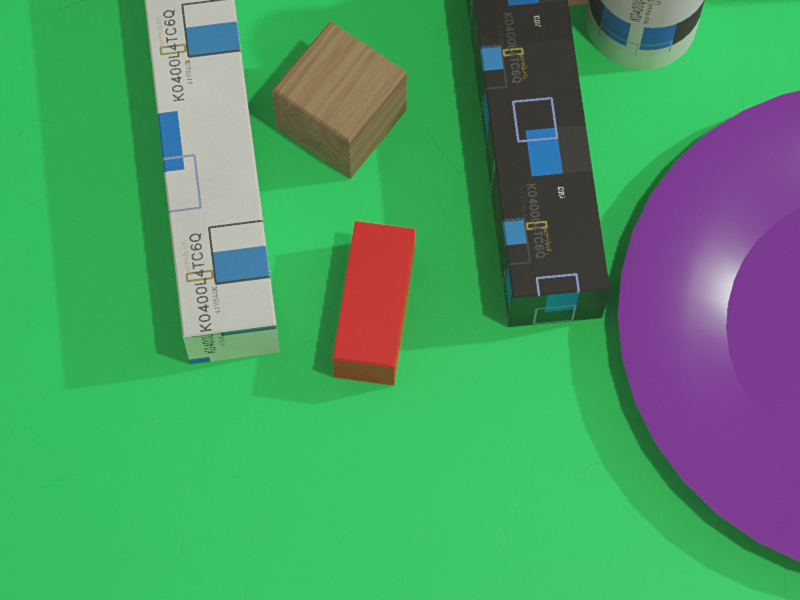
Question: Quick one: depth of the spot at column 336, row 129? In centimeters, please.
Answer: 98.4 centimetres

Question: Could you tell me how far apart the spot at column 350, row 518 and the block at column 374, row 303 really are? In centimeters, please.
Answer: 9.5 centimetres

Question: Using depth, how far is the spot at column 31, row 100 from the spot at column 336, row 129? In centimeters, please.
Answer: 15.4 centimetres

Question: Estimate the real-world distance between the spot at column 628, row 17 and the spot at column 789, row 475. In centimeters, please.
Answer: 21.7 centimetres

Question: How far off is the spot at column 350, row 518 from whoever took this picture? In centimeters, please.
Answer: 96.8 centimetres

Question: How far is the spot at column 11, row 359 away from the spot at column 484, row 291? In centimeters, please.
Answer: 21.5 centimetres

